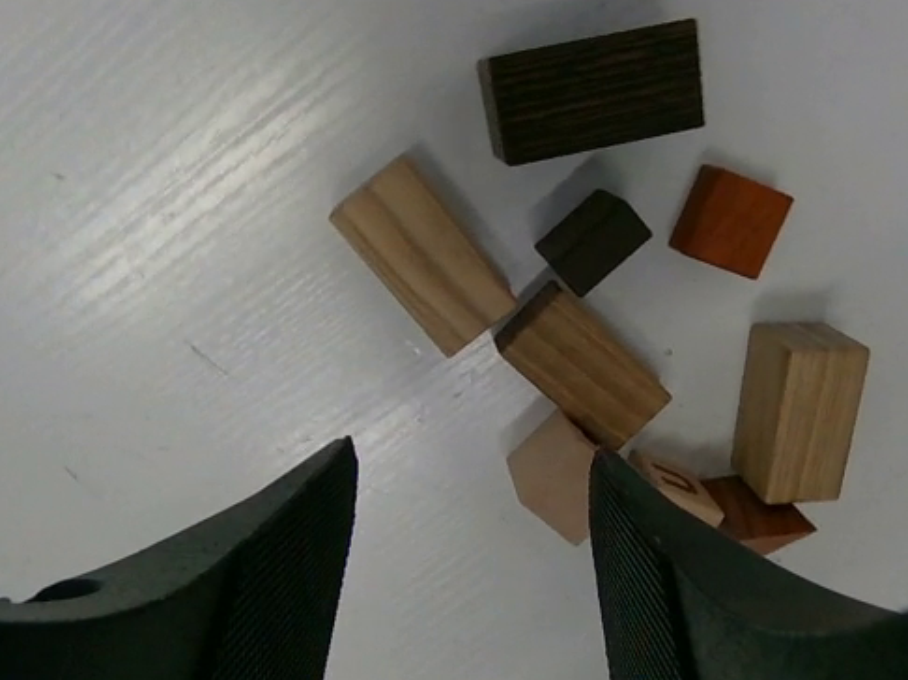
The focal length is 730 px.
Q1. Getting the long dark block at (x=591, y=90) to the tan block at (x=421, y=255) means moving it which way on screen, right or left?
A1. left

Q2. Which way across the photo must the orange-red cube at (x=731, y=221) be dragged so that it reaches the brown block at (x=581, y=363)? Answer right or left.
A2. left

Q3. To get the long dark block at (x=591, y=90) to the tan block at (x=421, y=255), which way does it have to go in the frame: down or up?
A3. down

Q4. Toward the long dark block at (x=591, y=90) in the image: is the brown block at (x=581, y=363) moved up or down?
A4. up

